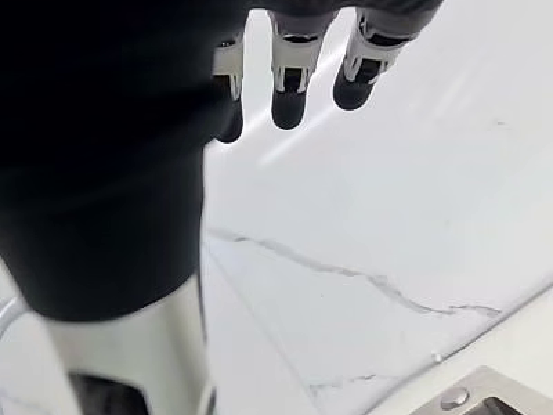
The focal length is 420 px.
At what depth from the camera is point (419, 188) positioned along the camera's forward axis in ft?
1.949

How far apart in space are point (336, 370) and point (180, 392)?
1.792 ft

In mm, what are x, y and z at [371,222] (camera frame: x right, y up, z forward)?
(127, -20, 591)

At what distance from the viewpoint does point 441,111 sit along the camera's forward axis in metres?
0.606

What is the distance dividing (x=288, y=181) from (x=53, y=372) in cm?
43.9

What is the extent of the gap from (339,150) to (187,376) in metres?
0.560

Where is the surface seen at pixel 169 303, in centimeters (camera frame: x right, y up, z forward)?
(-1.6, -1.4, 5.9)

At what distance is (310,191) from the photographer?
60.1cm

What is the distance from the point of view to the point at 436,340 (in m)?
0.567

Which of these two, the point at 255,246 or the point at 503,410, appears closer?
the point at 503,410

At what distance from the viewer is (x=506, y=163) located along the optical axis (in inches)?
23.30

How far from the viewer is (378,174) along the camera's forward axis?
59.9 centimetres

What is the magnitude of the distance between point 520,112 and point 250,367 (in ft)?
1.622

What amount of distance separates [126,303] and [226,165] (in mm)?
560

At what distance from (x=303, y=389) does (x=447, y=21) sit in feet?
1.774

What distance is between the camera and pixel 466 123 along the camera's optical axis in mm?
602

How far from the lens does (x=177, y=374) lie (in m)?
0.063

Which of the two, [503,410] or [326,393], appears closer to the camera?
[503,410]

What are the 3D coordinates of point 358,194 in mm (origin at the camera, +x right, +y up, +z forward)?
(111, 18, 597)

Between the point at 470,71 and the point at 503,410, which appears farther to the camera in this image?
the point at 470,71

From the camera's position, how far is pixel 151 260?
53mm
